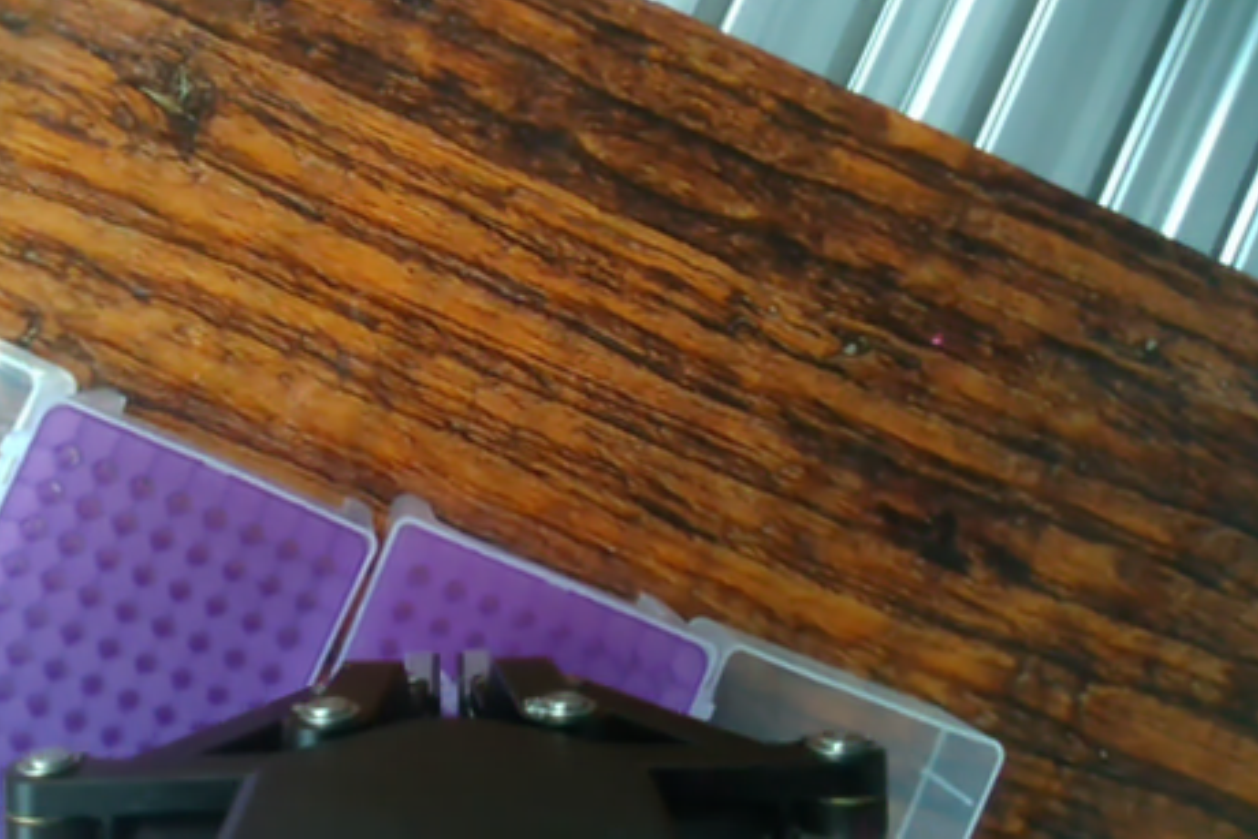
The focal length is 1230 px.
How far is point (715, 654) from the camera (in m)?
0.288
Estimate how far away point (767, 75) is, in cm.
33.2
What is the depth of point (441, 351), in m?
0.327
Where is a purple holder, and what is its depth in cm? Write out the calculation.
Location: (458, 597)
Edges: (371, 585), (713, 646)
Apparent size = √((713 - 371)² + (646 - 585)²) = 347 px
True size ≈ 8.1 cm
Depth = focal length × true size / apparent size = 1230 × 8.1 / 347 = 28.7 cm
